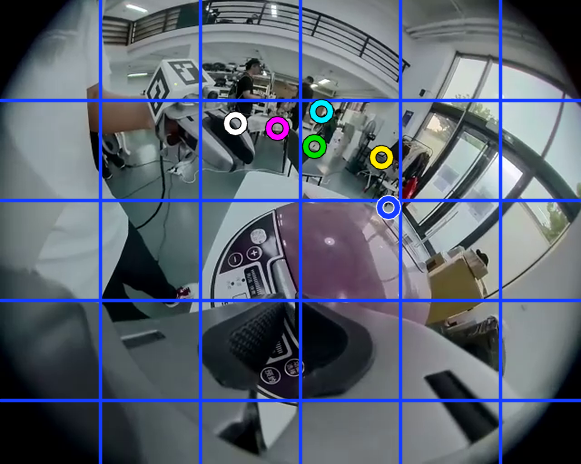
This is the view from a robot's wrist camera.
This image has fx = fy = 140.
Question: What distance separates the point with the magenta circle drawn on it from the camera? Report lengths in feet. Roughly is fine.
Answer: 6 feet

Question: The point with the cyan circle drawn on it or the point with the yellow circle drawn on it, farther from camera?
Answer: The point with the cyan circle drawn on it

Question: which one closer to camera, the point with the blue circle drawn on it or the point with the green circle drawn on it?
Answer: The point with the blue circle drawn on it

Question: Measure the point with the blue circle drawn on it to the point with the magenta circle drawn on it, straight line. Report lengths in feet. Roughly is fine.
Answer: 9 feet

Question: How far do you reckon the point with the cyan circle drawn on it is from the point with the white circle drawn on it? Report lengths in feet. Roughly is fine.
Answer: 19 feet

